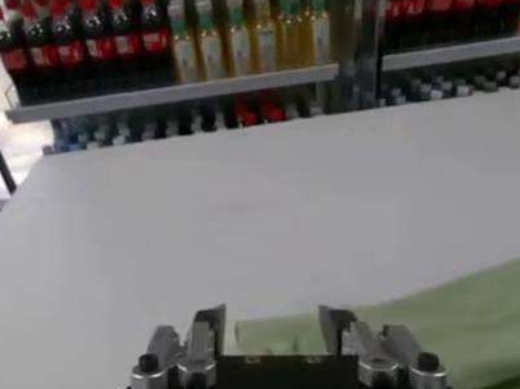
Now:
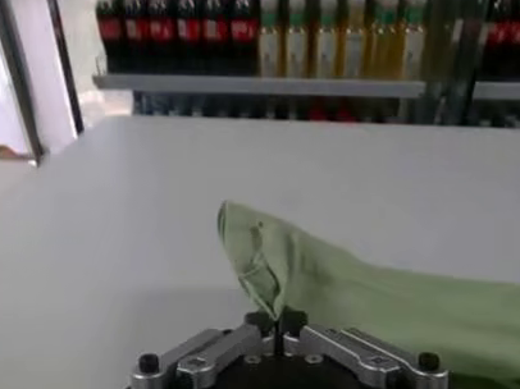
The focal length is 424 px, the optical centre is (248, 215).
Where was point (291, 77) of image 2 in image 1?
[211, 79]
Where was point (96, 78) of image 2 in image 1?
[10, 113]
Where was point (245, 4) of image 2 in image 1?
[152, 14]
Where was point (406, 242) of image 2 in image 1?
[367, 227]
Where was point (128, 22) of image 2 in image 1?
[33, 49]
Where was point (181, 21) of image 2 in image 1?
[89, 40]
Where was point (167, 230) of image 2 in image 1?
[145, 265]
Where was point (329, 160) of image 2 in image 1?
[277, 161]
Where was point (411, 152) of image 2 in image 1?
[348, 140]
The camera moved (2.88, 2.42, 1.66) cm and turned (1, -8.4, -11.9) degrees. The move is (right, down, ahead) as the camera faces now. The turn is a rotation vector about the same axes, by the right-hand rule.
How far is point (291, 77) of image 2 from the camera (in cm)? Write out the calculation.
Match in image 1: (211, 79)
Lens distortion: small
With the camera's turn undone = (211, 79) rotated by (-1, 8.4, 11.9) degrees = (301, 88)
Shift in y = 88 - 77 = 11 px
Pixels from centre = 88 - 215 = -127 px
Depth = (focal length * move down - pixels from centre * move ahead) / shift = (424 * 2.42 - (-127) * 1.66) / 11 = (1026.08 - (-210.82)) / 11 = 1236.9 / 11 = 112.4 cm
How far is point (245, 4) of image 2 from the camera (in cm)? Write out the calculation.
Match in image 1: (152, 14)
Lens distortion: small
With the camera's turn undone = (152, 14) rotated by (-1, 8.4, 11.9) degrees = (257, 17)
Shift in y = 17 - 4 = 13 px
Pixels from centre = 17 - 215 = -198 px
Depth = (focal length * move down - pixels from centre * move ahead) / shift = (424 * 2.42 - (-198) * 1.66) / 13 = (1026.08 - (-328.68)) / 13 = 1354.76 / 13 = 104.2 cm
